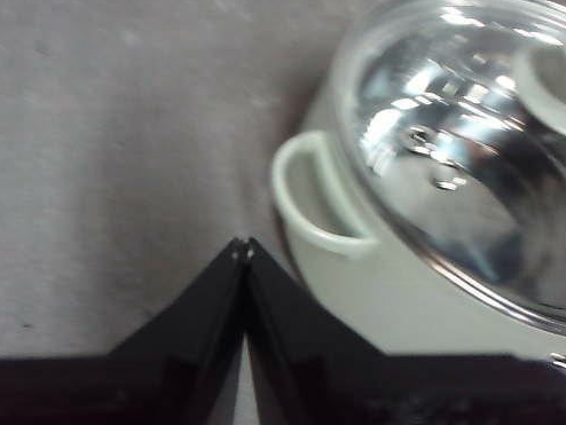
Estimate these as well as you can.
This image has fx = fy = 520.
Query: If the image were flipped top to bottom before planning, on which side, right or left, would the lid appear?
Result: Right.
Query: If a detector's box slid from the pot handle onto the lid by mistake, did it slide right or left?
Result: Right.
